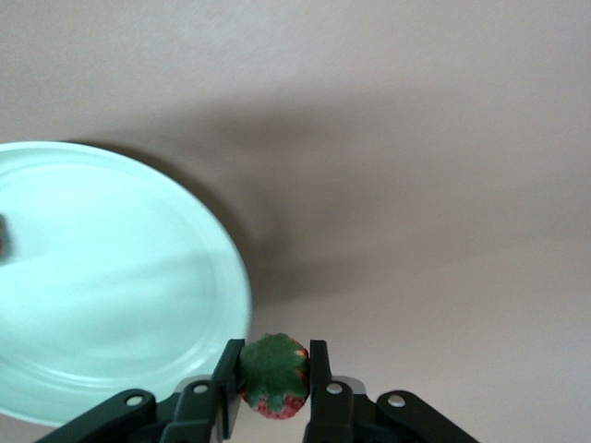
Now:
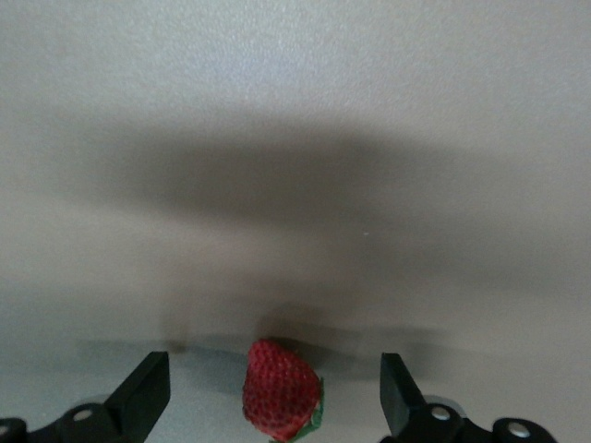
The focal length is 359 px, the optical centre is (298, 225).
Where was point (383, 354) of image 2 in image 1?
on the gripper
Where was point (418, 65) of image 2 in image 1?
[576, 105]
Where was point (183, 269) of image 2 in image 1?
[482, 248]
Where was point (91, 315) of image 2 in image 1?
[441, 288]
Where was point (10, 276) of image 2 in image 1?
[404, 285]
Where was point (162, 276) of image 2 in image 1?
[472, 256]
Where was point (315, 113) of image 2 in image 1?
[531, 150]
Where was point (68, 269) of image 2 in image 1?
[429, 271]
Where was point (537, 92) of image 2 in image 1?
out of view
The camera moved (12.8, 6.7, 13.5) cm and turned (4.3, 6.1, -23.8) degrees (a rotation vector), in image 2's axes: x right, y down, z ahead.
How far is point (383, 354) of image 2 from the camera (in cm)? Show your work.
Same point in image 1: it moves with the camera, so can't triangulate
Depth by eye ≈ 14.6 cm
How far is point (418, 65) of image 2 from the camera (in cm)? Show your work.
Same point in image 1: (576, 105)
Lens distortion: small
Without the rotation = (576, 105) rotated by (-4.3, -6.1, 23.8) degrees = (535, 245)
Disparity in y = 245 - 65 = 180 px
Pixels from centre = 245 - 225 = 20 px
Depth = (focal length * move down - pixels from centre * move ahead) / disparity = (359 * 6.7 - 20 * 13.5) / 180 = (2405.3 - 270) / 180 = 2135.3 / 180 = 11.9 cm
